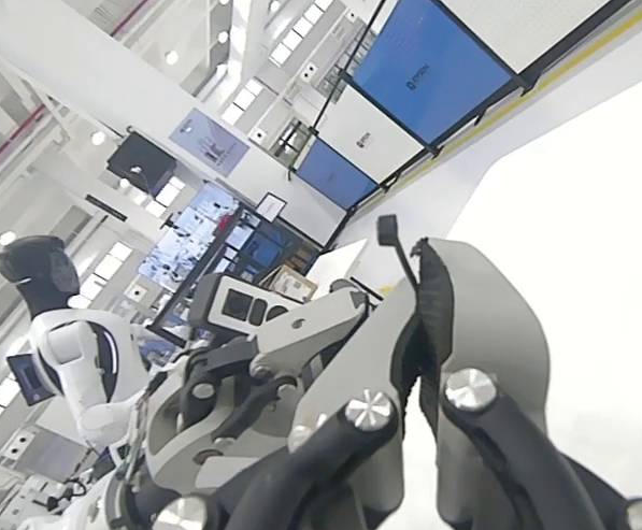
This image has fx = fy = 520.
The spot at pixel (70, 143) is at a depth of 19.1 ft.
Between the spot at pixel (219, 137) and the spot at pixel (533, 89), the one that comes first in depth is the spot at pixel (533, 89).
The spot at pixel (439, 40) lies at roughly 10.0 ft from the camera.
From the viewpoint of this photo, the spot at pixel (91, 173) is 19.6 ft away.
